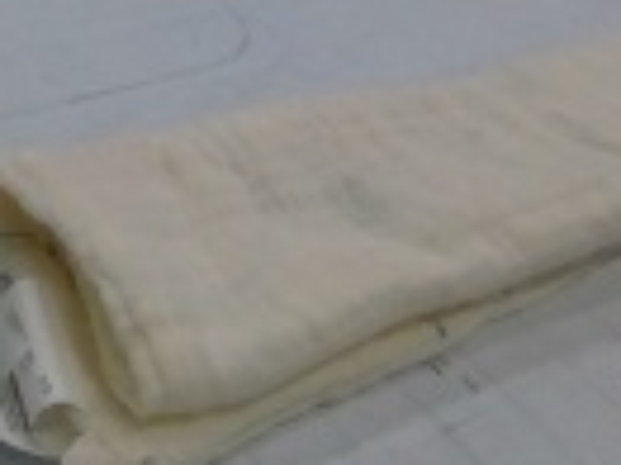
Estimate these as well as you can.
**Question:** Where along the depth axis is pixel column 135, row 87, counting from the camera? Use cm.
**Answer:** 28.1

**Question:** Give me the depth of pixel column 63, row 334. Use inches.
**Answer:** 7.4

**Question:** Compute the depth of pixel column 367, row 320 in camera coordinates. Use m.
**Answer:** 0.209

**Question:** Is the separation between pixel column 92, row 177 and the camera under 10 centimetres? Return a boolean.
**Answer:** False

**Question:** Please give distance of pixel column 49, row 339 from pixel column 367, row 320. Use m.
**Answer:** 0.063

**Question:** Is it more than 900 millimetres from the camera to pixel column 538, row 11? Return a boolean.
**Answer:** False

